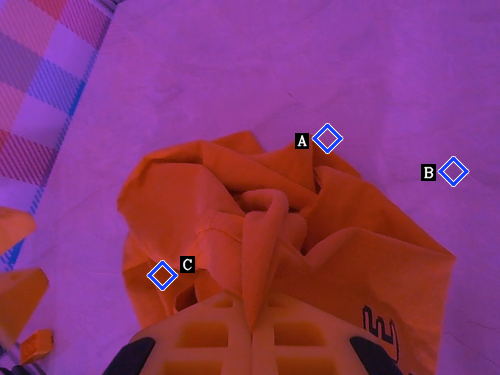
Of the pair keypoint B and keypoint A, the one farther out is keypoint A.
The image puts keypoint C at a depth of 285 millimeters.
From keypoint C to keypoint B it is 267 millimeters.
